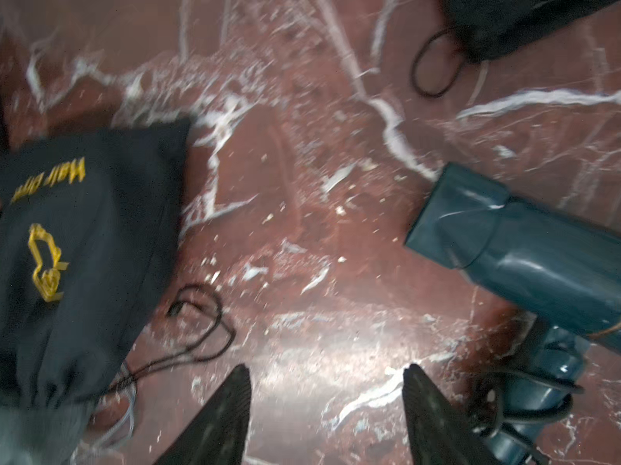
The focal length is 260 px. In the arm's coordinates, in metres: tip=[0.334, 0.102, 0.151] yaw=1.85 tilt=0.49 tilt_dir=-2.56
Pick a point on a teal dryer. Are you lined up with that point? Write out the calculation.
Teal dryer: pixel (563, 282)
Going straight down, the gripper lands at: (351, 290)
Offset right in the image ≈ 0.125 m
Offset up in the image ≈ 0.023 m
Image right, in the arm's axes = (cos(yaw), sin(yaw)) = (cos(1.85), sin(1.85)) = (-0.276, 0.961)
Image up, in the arm's axes = (-sin(yaw), cos(yaw)) = (-0.961, -0.276)
Move = offset right × image right + offset up × image up = 0.125 × (-0.276, 0.961) + 0.023 × (-0.961, -0.276) = (-0.057, 0.114) m
Target = tip + move = (0.334, 0.102) + (-0.057, 0.114) = (0.277, 0.216) m
Length of the move = √((-0.057)² + 0.114²) = 0.127 m
Lined up (within 0.02 m)? 0.127 ≥ 0.02, so no
